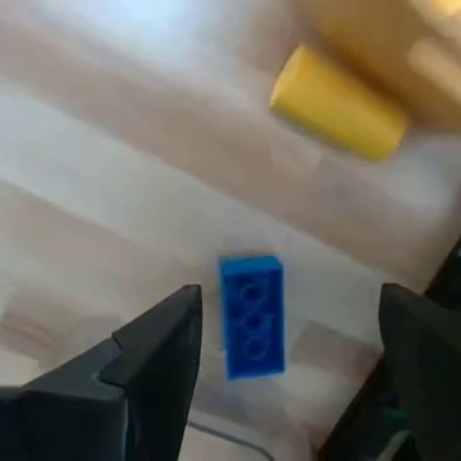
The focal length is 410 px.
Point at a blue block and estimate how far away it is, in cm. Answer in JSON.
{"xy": [252, 315], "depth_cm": 22.4}
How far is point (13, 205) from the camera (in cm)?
20.5
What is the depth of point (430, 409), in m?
0.079
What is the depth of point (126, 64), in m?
0.192
